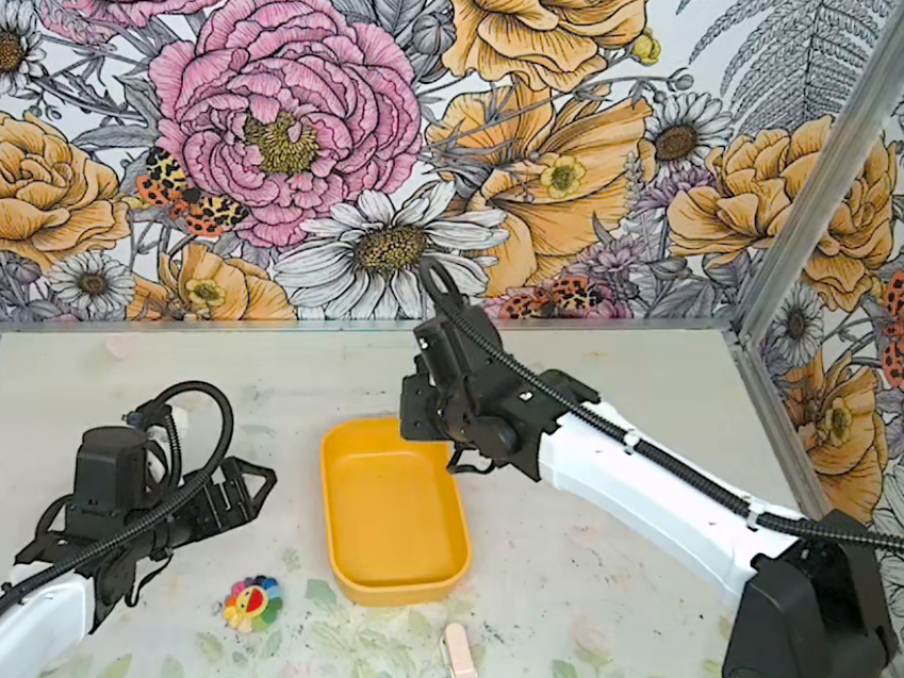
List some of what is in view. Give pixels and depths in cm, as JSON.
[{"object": "colourful round toy", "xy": [252, 605], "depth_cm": 93.1}, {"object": "pink small tube", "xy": [459, 655], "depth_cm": 88.1}]
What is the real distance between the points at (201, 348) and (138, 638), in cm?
46.6
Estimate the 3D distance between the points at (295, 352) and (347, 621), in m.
0.44
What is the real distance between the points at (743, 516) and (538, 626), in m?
0.46
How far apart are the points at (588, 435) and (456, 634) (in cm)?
37.8
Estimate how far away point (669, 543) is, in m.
0.56
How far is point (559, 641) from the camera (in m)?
0.92
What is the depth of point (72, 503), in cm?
68.7
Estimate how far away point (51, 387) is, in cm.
116.6
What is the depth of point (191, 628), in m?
0.93
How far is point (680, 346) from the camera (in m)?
1.23
